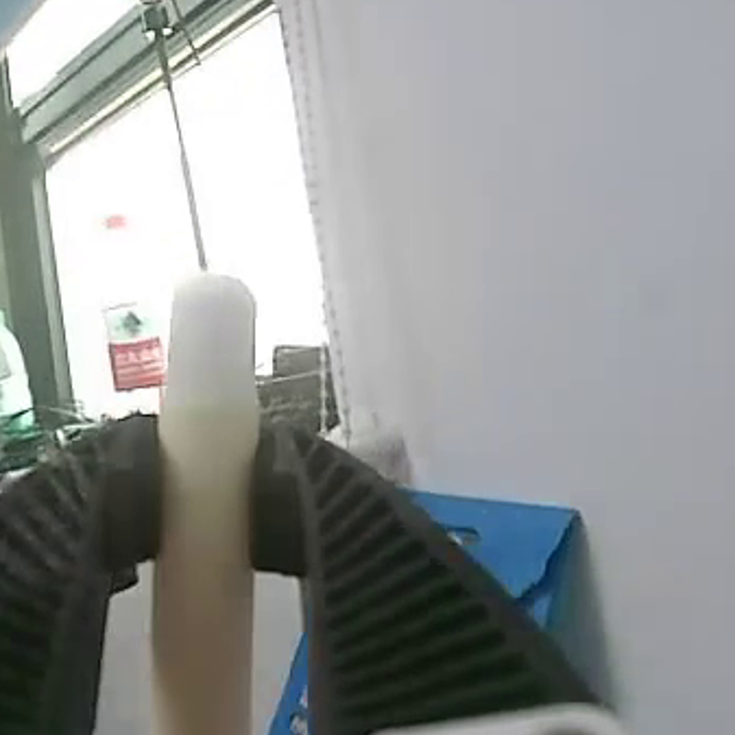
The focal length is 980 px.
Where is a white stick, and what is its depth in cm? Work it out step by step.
Pixel: (208, 424)
Opposite edges: (163, 523), (248, 524)
Apparent size = √((248 − 163)² + (524 − 523)²) = 85 px
Physical size ≈ 1.1 cm
Depth = focal length × physical size / apparent size = 980 × 1.1 / 85 = 12.7 cm
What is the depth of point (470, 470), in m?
0.633
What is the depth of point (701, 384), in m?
0.506
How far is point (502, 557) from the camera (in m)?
0.584
